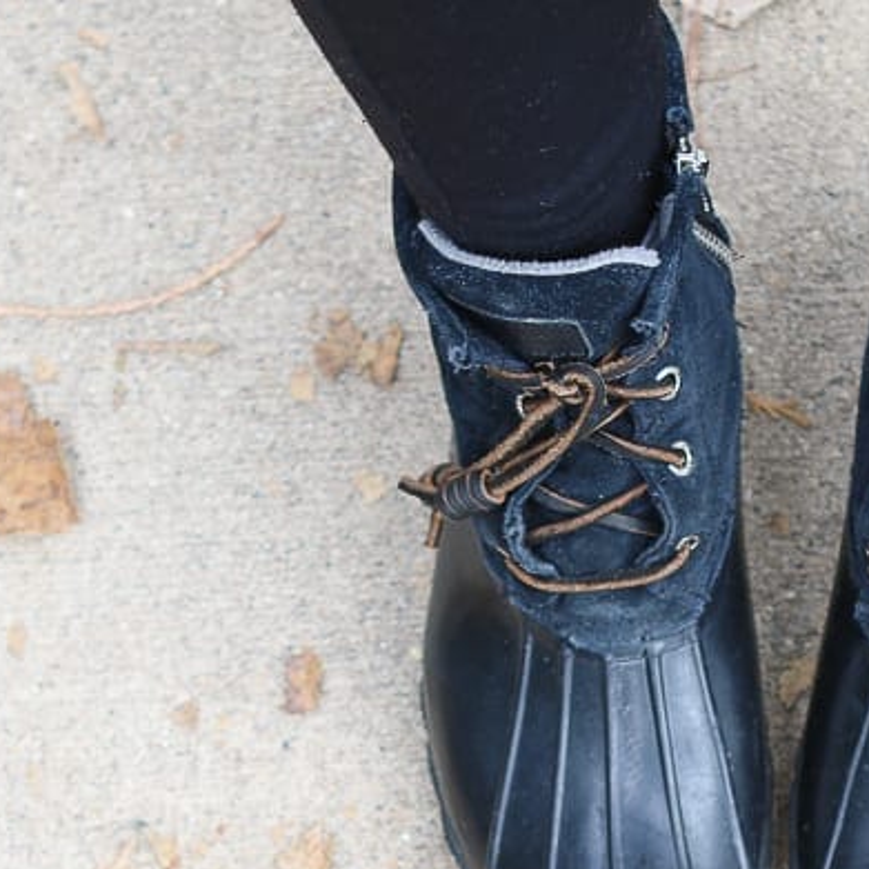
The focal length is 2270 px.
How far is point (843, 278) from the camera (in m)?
0.786
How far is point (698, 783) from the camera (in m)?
0.677
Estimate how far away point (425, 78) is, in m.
0.518
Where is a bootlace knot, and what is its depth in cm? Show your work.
Pixel: (547, 445)
Edge pixels: (427, 543), (678, 392)
Apparent size = √((678 − 427)² + (543 − 392)²) = 293 px
Physical size ≈ 8.0 cm
Distance = focal length × physical size ÷ apparent size = 2270 × 8.0 ÷ 293 = 62.0 cm
